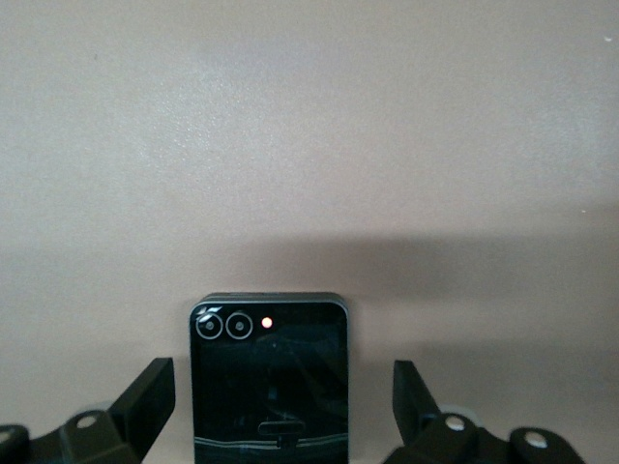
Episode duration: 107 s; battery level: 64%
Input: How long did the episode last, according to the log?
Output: The episode lasted 107 seconds.
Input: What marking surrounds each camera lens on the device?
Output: A light-coloured ring
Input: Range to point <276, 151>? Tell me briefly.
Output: Around 17.2 centimeters.
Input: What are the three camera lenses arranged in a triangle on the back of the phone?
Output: The phone has just two ringed camera lenses, set side by side rather than in a triangle.
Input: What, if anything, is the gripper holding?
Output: Nothing
